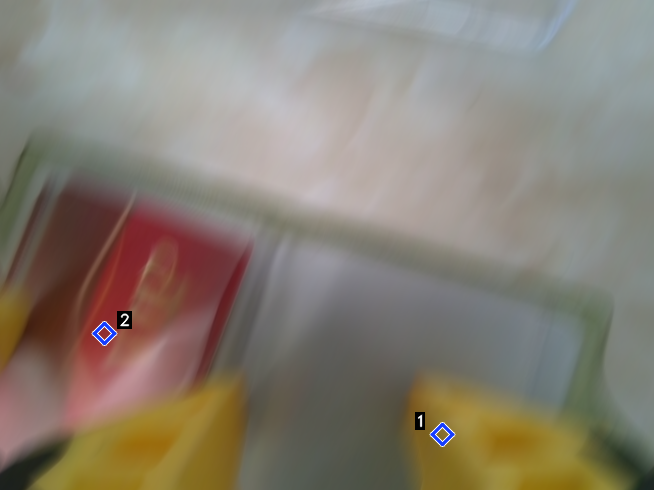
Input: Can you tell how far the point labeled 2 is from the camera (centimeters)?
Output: Around 10.4 centimeters
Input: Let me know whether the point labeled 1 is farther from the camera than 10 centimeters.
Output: No
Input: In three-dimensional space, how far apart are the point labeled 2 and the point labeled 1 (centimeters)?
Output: Around 8.6 centimeters
